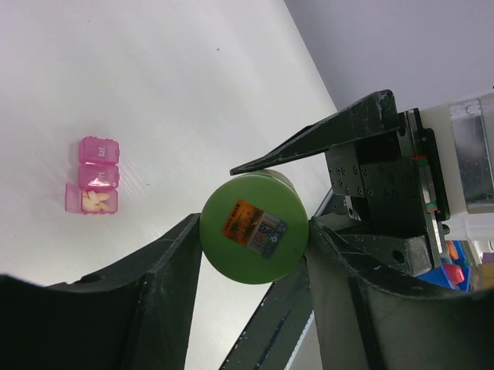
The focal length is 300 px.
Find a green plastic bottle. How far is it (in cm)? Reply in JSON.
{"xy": [255, 223], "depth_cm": 13.4}
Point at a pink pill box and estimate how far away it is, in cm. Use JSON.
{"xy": [96, 150], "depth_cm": 33.4}
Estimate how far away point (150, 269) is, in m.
0.082
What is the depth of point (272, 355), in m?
0.500
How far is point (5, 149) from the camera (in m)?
0.298
